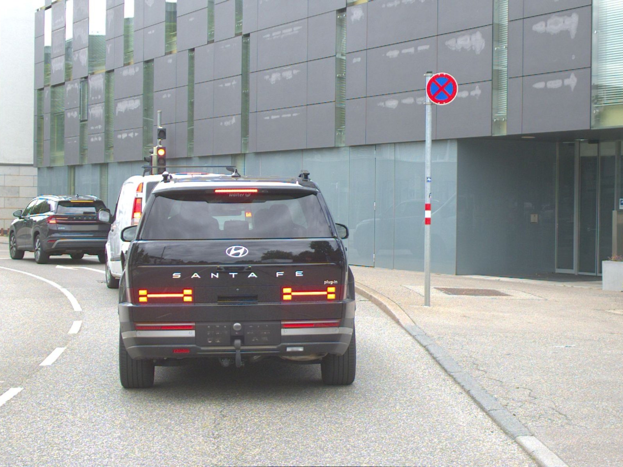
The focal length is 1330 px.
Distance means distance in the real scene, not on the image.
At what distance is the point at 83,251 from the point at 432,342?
19.9m

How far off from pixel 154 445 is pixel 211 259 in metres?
1.82

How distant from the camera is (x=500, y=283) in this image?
935 inches

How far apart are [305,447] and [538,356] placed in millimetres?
4855

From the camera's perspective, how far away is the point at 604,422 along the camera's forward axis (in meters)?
9.03

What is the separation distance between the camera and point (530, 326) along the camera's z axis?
613 inches

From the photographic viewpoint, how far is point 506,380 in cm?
1118

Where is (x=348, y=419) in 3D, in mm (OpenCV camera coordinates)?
(262, 1311, 9477)

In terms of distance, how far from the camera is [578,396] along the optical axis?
10.3 m

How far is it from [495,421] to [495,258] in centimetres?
1839

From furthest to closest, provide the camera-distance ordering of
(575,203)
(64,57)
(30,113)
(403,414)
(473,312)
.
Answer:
1. (30,113)
2. (64,57)
3. (575,203)
4. (473,312)
5. (403,414)

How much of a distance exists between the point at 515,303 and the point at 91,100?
112ft

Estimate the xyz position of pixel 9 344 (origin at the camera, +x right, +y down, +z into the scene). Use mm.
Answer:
(-3281, 1201, 14523)

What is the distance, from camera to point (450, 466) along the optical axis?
7728 mm

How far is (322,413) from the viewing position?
9755 millimetres

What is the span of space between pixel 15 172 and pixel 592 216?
38.9m

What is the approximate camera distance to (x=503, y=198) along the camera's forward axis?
89.9ft

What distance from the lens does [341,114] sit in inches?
1249

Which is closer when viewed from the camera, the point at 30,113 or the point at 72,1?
the point at 72,1

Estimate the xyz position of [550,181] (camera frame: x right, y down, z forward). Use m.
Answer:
(4.99, -1.08, 27.87)

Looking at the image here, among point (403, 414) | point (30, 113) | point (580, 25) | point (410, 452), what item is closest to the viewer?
point (410, 452)

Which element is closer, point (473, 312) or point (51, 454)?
point (51, 454)

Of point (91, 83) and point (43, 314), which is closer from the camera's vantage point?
point (43, 314)
